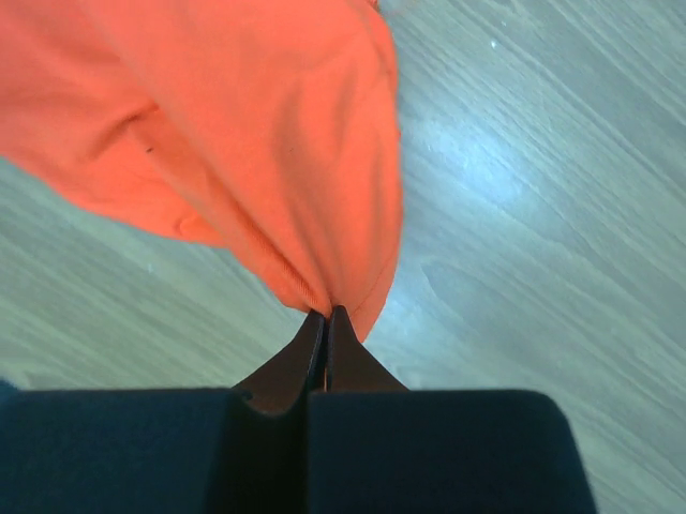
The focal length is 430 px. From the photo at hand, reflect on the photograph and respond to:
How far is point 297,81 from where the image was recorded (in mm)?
223

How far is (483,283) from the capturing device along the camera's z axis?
26.8 centimetres

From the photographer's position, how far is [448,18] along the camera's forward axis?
0.727ft

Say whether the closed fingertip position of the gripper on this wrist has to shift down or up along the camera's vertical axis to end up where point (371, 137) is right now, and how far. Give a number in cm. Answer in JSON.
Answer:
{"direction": "up", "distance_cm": 8.6}

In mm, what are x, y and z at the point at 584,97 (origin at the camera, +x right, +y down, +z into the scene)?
(132, -90, 232)

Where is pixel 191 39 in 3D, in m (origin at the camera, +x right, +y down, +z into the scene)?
(-0.079, -0.114, 0.216)

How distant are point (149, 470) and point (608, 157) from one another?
27.8 cm

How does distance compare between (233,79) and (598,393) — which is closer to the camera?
(233,79)

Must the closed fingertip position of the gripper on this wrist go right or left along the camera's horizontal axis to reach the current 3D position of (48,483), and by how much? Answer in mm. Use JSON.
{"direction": "left", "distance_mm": 16}

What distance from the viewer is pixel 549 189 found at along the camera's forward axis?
0.25 metres

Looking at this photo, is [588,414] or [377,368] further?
[588,414]

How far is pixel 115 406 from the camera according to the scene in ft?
0.11

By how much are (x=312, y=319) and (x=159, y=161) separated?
15.7 cm

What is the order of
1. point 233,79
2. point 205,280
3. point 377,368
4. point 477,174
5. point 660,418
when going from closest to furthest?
point 377,368 → point 233,79 → point 477,174 → point 205,280 → point 660,418

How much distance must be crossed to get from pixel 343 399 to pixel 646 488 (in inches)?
15.59

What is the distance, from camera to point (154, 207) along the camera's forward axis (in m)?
0.25

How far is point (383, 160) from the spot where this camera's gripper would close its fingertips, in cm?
11.6

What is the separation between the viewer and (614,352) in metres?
0.28

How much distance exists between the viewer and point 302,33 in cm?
21.8

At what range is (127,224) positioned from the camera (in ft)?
0.86

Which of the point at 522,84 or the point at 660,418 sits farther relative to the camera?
the point at 660,418

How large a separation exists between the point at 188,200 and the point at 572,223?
0.742ft

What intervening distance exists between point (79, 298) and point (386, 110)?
232mm

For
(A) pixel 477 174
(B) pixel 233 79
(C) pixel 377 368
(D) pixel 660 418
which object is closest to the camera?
(C) pixel 377 368

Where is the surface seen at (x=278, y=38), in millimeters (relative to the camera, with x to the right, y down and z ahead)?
(-35, -115, 218)

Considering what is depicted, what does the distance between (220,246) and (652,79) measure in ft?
0.86

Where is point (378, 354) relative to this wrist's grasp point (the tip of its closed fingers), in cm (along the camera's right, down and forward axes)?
(2.8, 4.5, 13.8)
